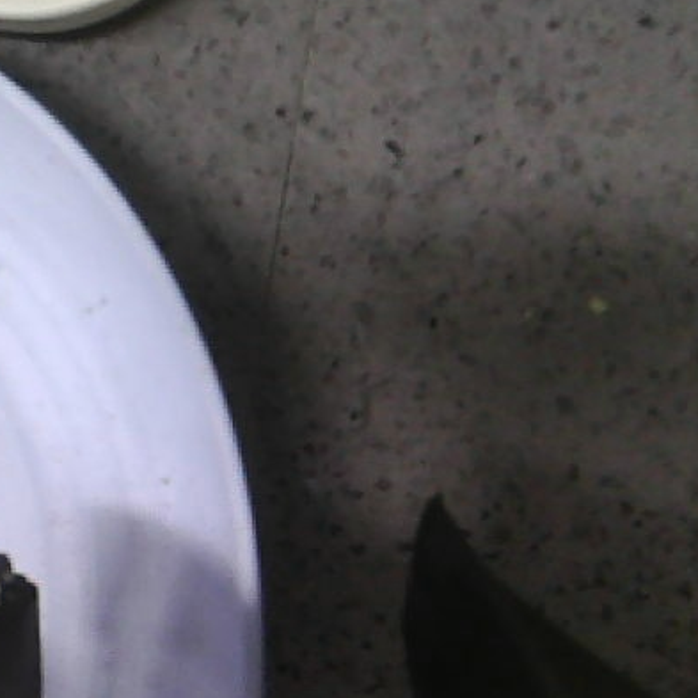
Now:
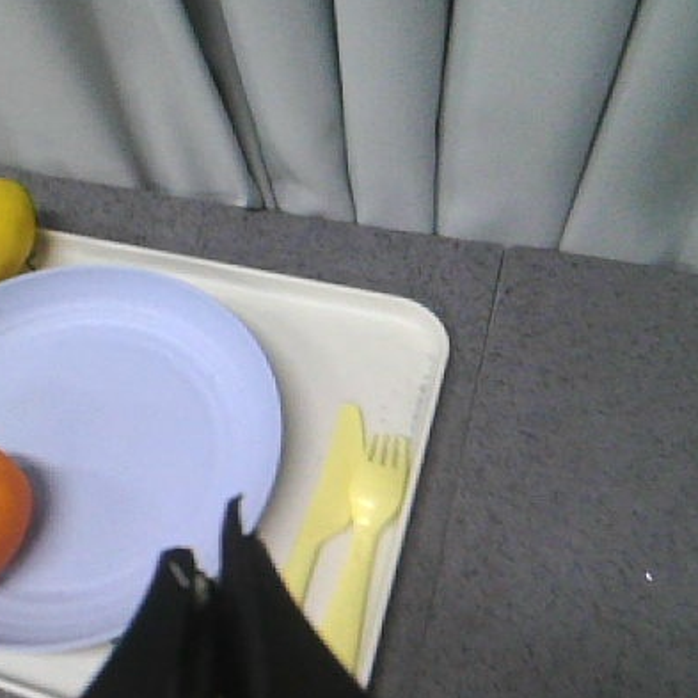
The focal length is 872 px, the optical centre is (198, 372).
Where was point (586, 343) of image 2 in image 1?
out of view
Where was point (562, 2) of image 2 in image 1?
out of view
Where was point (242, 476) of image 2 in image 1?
out of view
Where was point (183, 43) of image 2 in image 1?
out of view
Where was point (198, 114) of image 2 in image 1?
out of view
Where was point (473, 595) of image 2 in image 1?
out of view
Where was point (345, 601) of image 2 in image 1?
out of view
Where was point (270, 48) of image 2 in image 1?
out of view
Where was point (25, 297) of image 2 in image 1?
out of view
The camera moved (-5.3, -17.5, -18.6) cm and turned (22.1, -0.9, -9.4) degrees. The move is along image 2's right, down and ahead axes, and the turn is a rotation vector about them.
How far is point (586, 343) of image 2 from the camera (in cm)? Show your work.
Same point in image 1: out of view, so can't triangulate
Depth by eye ≈ 47.5 cm
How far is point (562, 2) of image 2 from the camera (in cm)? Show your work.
Same point in image 1: out of view, so can't triangulate
Depth by eye ≈ 38.5 cm
